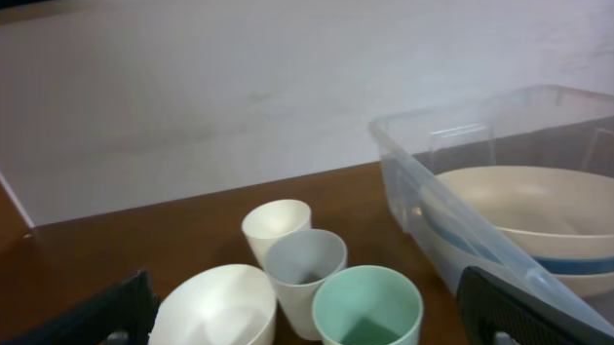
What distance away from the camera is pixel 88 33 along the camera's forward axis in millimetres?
532

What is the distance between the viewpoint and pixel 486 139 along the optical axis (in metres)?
0.460

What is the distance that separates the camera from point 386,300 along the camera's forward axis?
260 mm

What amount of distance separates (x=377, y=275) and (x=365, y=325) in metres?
0.053

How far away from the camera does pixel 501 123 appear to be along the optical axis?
1.486ft

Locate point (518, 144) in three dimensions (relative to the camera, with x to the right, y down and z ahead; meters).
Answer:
(0.317, -0.042, 0.469)

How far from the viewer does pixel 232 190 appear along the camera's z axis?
644mm

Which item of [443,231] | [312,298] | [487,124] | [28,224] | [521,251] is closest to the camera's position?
[521,251]

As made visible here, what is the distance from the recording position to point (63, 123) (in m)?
0.585

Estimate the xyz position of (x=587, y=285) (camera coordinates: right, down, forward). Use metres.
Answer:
(0.225, 0.090, 0.249)

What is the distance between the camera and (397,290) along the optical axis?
0.249 m

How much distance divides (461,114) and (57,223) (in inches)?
31.04

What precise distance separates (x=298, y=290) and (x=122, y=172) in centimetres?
52.1

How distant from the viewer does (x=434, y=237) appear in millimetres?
317

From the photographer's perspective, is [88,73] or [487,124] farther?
[88,73]

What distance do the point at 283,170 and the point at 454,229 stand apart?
0.426 m

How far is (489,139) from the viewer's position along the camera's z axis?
18.11 inches

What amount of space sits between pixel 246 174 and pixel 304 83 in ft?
0.703

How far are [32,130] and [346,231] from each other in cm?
60.4

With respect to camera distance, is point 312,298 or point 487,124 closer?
point 312,298

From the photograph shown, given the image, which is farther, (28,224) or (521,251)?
(28,224)

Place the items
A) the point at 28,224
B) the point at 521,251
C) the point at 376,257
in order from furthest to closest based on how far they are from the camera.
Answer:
1. the point at 28,224
2. the point at 376,257
3. the point at 521,251

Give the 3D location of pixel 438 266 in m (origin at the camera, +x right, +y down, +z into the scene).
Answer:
(0.139, 0.100, 0.333)
